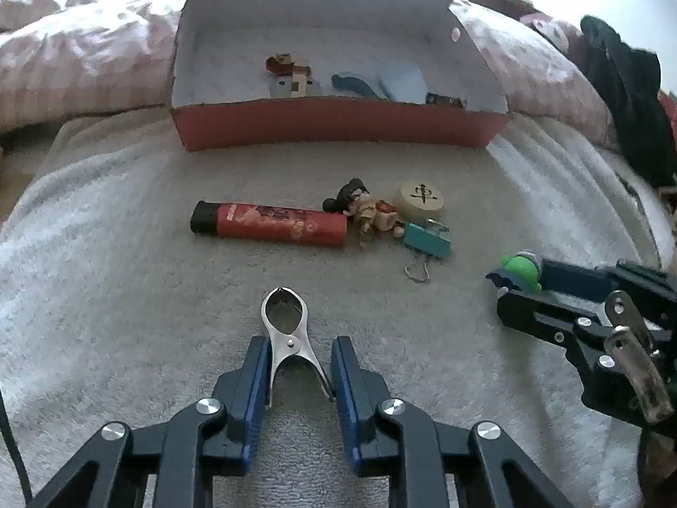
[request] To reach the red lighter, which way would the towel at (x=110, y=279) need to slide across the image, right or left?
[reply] Right.
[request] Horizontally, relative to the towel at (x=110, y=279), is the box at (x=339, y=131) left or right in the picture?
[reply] Right.
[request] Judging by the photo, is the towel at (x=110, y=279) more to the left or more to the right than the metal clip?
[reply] Left.
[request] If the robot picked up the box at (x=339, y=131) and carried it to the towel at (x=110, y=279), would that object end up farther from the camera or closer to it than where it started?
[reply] Closer.
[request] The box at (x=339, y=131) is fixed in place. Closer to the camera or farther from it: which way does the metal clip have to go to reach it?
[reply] Farther.
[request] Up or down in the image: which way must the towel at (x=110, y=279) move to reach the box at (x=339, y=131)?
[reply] Up.
